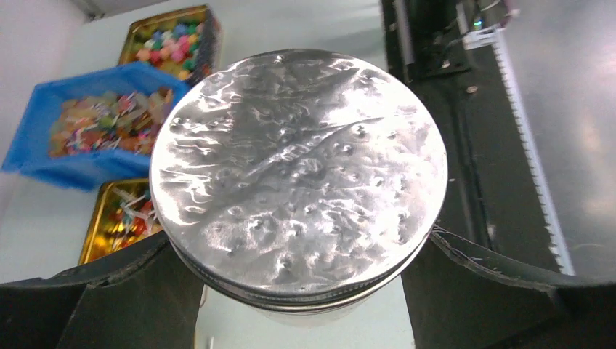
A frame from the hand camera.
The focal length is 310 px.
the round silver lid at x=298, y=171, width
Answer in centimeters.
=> 7.9
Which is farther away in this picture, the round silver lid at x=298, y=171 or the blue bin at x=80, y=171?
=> blue bin
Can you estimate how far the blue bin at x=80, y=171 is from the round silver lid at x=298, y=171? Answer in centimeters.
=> 49.6
